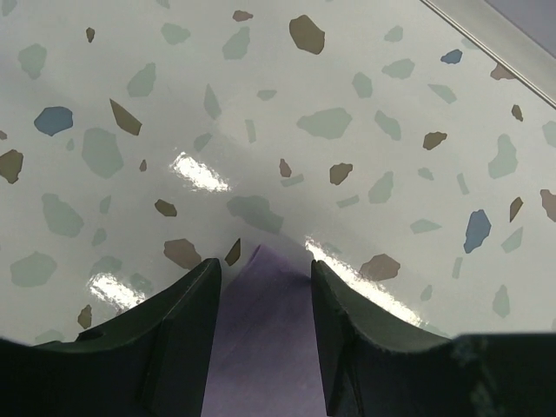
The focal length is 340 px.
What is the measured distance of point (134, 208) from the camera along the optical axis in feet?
0.49

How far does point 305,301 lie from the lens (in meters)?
0.16

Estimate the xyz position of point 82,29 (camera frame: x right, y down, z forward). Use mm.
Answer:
(-87, -79, 145)

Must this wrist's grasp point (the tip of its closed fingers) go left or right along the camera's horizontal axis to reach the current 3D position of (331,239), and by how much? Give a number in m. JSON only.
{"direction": "right", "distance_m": 0.030}

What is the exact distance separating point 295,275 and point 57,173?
11.4 cm

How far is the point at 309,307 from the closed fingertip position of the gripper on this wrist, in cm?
2.9

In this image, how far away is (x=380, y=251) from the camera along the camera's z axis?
15.9cm

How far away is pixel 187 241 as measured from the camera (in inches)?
5.94

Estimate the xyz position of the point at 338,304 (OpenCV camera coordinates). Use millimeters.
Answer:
(15, 26, 94)

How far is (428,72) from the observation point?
0.522 ft

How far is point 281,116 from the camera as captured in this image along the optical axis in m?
0.15

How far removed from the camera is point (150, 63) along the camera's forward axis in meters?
0.15

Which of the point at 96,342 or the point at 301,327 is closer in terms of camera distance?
the point at 96,342

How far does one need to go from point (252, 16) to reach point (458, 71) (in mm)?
100

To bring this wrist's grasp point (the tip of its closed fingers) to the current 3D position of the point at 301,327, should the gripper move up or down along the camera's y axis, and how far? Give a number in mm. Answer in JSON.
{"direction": "down", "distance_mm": 29}

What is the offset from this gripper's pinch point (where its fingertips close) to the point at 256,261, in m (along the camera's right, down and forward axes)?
(-0.004, -0.002, 0.005)

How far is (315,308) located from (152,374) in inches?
2.93

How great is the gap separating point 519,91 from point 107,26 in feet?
0.64

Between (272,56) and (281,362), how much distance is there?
0.460ft

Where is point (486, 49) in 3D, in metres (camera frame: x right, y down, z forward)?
(0.098, -0.078, 0.162)

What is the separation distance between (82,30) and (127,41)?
1.9 centimetres

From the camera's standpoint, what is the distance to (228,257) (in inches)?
6.01

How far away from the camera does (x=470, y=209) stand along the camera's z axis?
163mm

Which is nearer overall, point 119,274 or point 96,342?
point 96,342
